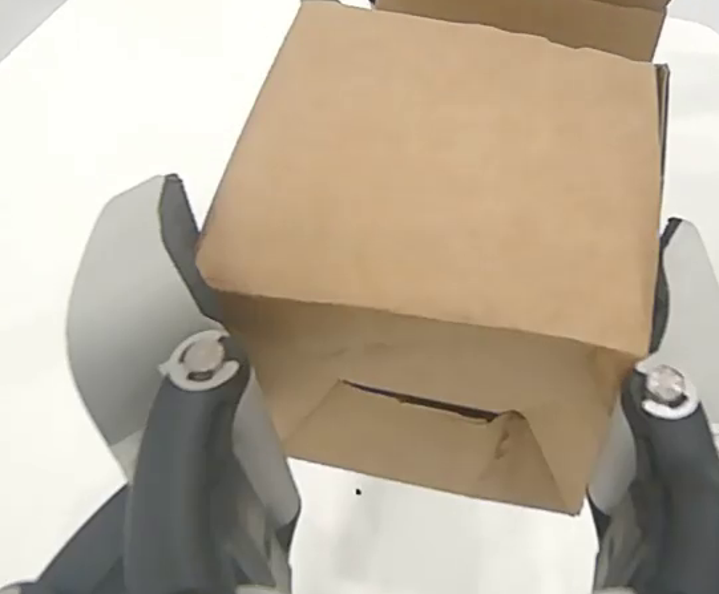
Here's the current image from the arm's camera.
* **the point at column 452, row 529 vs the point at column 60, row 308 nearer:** The point at column 452, row 529.
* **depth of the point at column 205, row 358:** 93 mm.
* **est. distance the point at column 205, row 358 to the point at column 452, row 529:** 223 mm.
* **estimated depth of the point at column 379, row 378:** 114 mm.
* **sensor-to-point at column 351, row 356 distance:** 111 mm.
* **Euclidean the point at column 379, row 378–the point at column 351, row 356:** 7 mm.
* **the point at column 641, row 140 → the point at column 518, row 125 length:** 24 mm.
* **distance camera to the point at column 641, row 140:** 115 mm.
